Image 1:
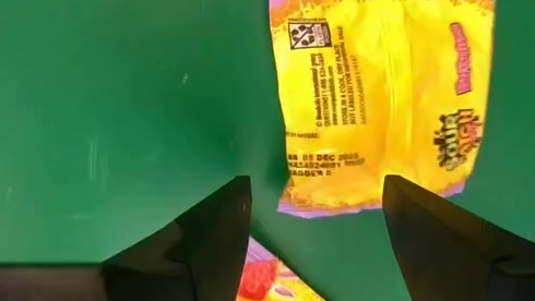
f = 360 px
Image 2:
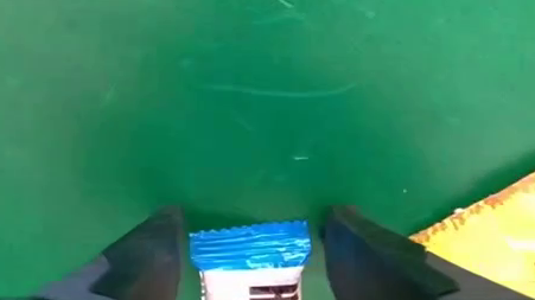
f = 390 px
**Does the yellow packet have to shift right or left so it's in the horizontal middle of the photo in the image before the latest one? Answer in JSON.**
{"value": "left"}

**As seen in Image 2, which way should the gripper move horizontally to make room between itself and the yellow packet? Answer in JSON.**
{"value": "left"}

